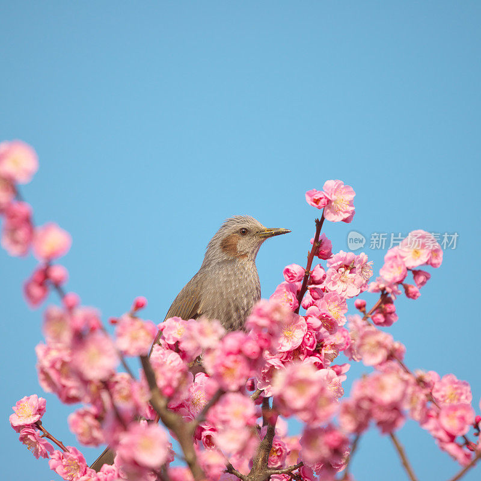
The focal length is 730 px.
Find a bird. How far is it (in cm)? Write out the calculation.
Pixel: (220, 282)
Endpoints: (98, 469), (258, 222)
Apparent size = √((258 − 98)² + (469 − 222)²) = 294 px
Real size ≈ 27.3 cm
Distance from the camera = focal length × real size / apparent size = 730 × 27.3 / 294 = 67.8 cm
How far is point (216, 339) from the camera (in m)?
0.363
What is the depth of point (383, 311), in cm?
41.9
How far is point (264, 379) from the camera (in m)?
0.472
